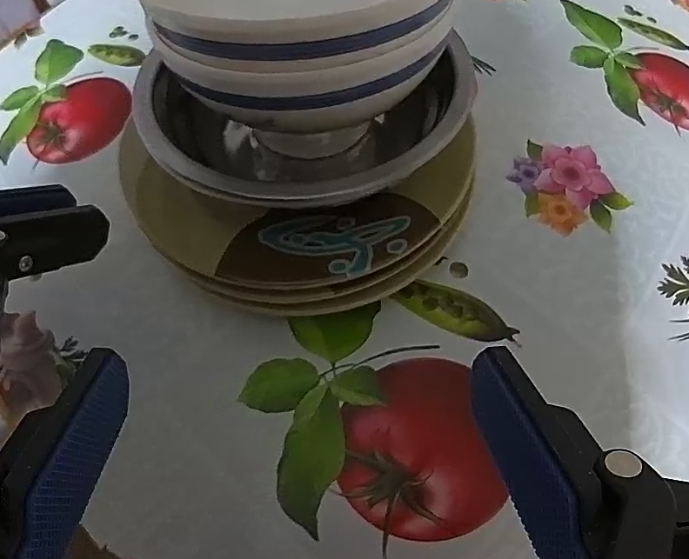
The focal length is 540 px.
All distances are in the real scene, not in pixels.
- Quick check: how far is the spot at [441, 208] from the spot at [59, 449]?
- Somewhere around 149 millimeters.
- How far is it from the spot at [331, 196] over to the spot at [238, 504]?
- 110 millimeters or so.
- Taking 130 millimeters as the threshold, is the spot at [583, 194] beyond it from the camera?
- Yes.
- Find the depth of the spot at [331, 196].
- 157 millimeters or so.
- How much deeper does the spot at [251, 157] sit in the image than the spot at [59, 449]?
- 133 millimeters, approximately.
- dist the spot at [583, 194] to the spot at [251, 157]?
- Roughly 151 millimeters.
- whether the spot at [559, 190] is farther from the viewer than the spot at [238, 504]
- Yes.
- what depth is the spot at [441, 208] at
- Roughly 189 millimeters from the viewpoint.
